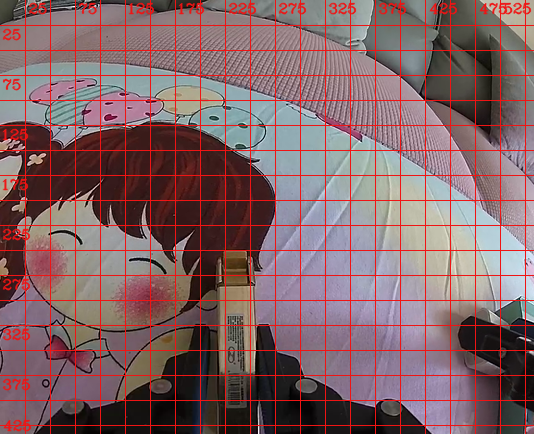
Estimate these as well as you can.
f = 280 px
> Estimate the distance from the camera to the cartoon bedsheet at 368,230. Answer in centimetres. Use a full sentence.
The distance between the lens and the cartoon bedsheet at 368,230 is 17.9 cm.
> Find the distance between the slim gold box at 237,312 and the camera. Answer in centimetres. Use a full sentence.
From the lens, the slim gold box at 237,312 is about 10.6 cm away.
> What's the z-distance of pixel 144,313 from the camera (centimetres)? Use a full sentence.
The camera is separated from pixel 144,313 by 10.9 cm.
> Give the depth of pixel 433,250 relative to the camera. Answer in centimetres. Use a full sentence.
The image puts pixel 433,250 at a depth of 19.2 cm.
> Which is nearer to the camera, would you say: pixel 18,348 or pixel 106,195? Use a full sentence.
Comparing pixel 18,348 with pixel 106,195, the nearer to the camera is pixel 18,348.
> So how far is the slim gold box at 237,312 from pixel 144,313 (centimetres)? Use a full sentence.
The real-world distance between the slim gold box at 237,312 and pixel 144,313 is approximately 4.2 cm.
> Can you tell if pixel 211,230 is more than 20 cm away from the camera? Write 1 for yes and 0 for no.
0
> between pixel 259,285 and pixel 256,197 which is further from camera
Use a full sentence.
Of pixel 259,285 and pixel 256,197, the one with the larger depth is pixel 256,197.
